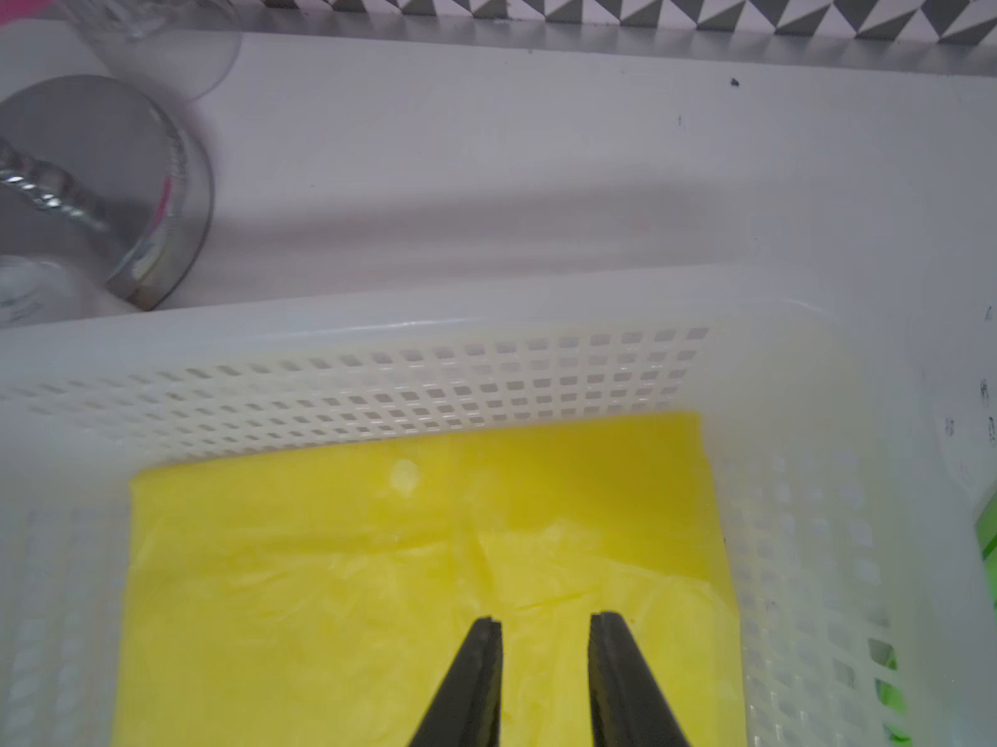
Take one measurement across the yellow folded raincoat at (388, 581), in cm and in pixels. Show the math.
True size ≈ 28.6 cm
Edges: (127, 581), (731, 581)
Size in the image = 731 - 127 = 604 px
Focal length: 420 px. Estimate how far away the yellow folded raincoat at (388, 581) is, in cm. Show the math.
Distance = focal length · true size / size in the image = 420 · 28.6 / 604 = 19.9 cm
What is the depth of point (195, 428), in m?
0.180
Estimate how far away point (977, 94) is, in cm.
25.7
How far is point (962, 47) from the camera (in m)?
0.263
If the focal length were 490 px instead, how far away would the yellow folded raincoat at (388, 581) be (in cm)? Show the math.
Distance = focal length · true size / size in the image = 490 · 28.6 / 604 = 23.2 cm
